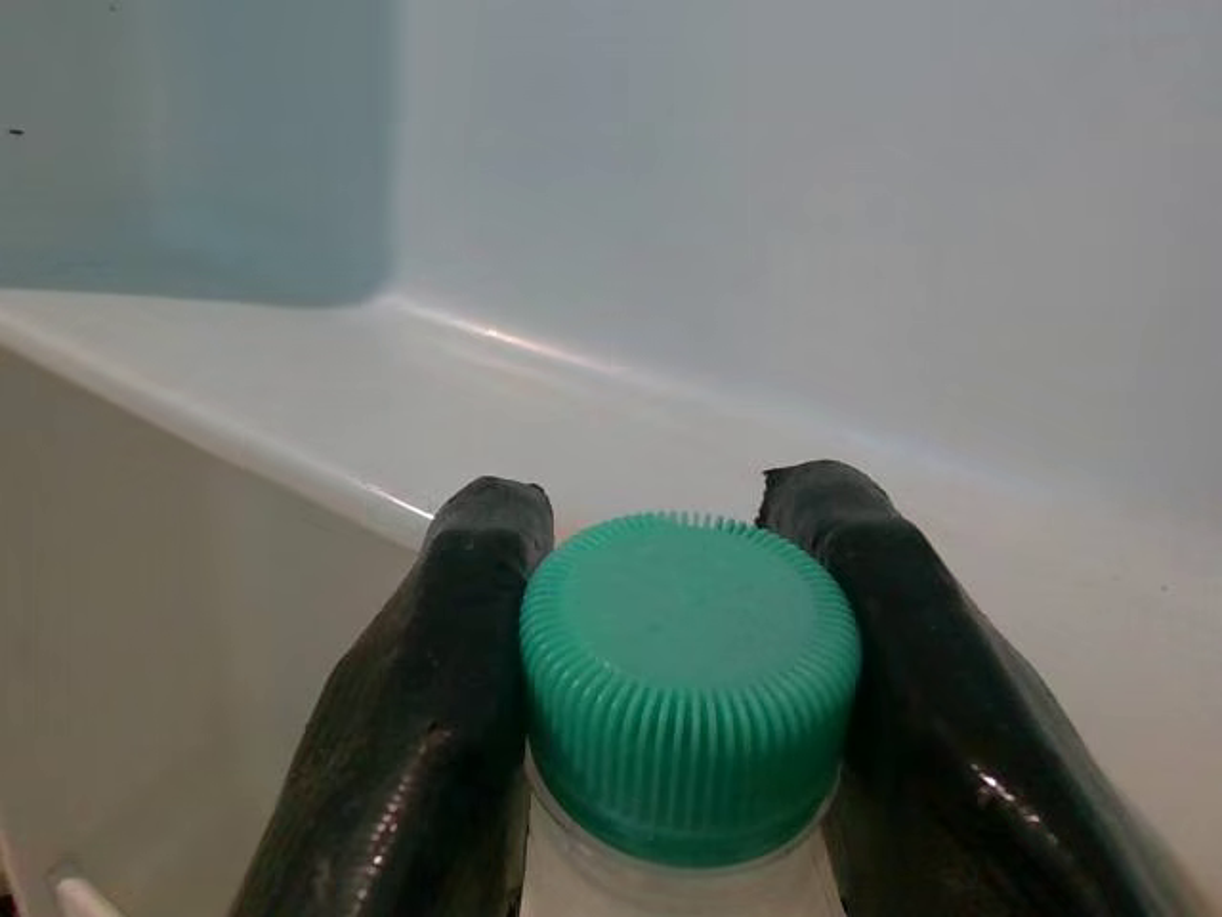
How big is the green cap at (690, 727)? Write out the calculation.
Real size: about 3.2 cm
Opposite edges: (690, 516), (690, 864)
Apparent size = 864 - 516 = 348 px
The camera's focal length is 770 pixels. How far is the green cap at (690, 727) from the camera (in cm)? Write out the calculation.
Distance from the camera = focal length * real size / apparent size = 770 * 3.2 / 348 = 7.1 cm
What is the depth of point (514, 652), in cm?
6.6
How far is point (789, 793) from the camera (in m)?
0.06
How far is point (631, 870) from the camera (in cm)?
6.7
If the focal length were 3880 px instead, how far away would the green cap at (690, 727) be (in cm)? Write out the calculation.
Distance from the camera = focal length * real size / apparent size = 3880 * 3.2 / 348 = 35.7 cm
